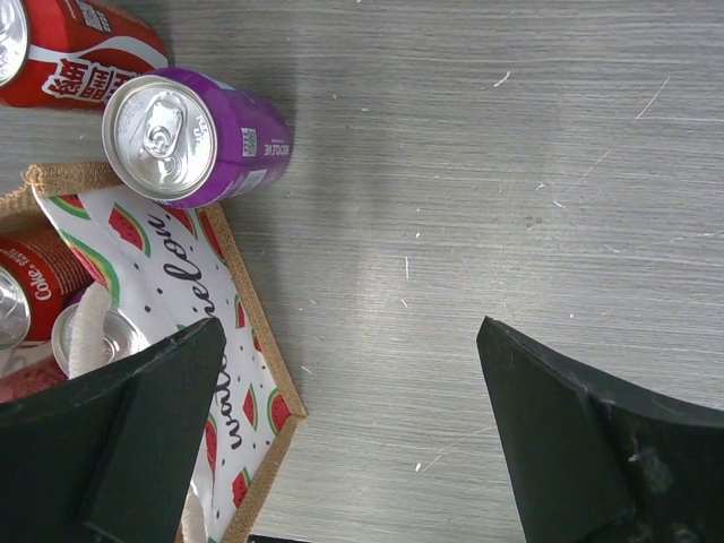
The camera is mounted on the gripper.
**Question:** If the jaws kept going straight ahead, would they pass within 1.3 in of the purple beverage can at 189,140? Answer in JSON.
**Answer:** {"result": false}

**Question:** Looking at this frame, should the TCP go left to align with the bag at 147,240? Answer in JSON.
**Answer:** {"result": true}

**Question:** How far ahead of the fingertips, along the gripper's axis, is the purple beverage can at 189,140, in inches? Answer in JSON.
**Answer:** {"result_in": 3.5}

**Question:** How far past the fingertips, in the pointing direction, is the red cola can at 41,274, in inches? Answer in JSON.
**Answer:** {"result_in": 2.7}

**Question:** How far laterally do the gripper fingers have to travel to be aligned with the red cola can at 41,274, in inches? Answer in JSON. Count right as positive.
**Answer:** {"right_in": -6.5}

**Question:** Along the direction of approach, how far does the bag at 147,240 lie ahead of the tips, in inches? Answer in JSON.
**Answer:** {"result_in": 3.0}

